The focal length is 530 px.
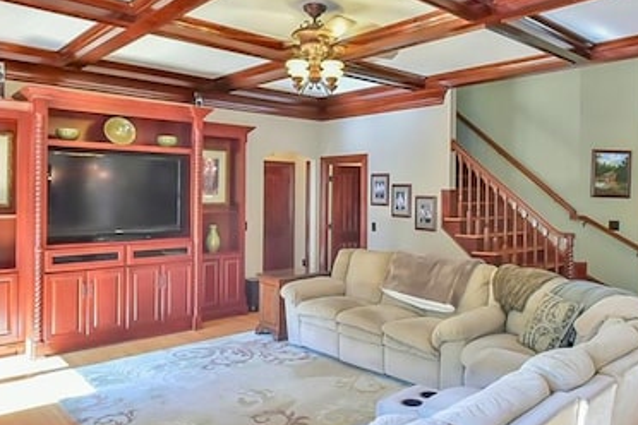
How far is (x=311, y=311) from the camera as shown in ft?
16.6

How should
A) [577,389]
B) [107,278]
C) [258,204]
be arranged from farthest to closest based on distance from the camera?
[258,204], [107,278], [577,389]

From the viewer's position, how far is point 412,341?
161 inches

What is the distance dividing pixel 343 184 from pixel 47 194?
3970 millimetres

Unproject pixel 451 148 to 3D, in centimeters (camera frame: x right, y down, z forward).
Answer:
(158, -76, 618)

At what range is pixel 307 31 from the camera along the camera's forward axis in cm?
358

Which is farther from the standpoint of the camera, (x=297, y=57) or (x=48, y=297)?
(x=48, y=297)

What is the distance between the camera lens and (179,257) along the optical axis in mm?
5998

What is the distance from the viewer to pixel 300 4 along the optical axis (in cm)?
358

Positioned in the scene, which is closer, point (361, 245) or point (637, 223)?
point (637, 223)

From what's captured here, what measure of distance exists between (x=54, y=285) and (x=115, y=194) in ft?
3.46

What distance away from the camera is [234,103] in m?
6.82

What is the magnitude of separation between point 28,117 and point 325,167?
3.87 metres

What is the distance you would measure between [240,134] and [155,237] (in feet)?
5.27

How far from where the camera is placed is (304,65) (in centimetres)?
376

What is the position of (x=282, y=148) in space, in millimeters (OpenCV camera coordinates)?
(-496, -903, 7440)

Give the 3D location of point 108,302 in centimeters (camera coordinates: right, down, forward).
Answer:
(-208, 89, 553)

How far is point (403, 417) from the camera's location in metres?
1.69

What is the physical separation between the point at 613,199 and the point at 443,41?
3673 millimetres

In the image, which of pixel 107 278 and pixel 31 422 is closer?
pixel 31 422

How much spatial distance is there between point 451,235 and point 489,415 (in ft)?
15.2

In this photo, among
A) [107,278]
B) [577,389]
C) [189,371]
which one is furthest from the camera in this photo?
[107,278]

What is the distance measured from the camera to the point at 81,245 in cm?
536
